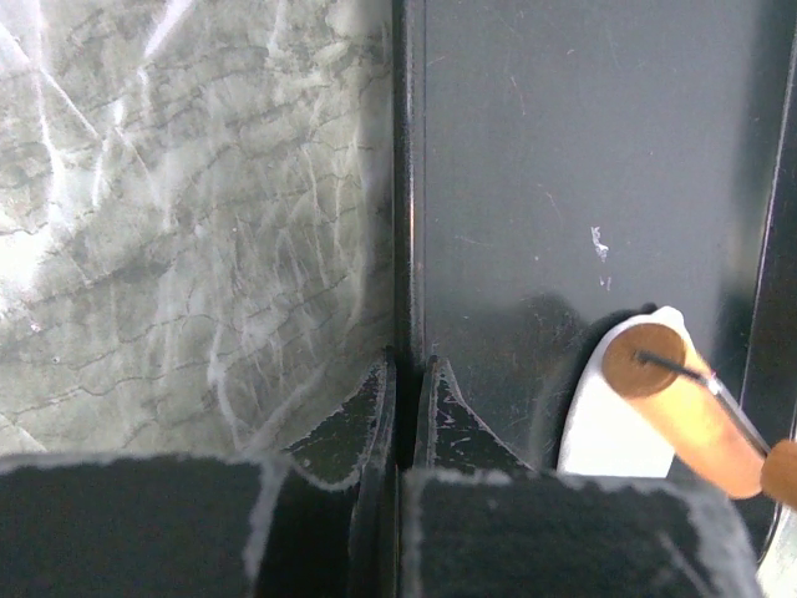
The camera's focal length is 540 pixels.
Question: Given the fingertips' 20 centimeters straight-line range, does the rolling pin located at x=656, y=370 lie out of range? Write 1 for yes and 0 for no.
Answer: 0

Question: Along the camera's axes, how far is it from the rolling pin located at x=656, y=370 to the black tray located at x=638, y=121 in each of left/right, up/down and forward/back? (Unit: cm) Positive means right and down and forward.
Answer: -0.2, -9.0, 1.1

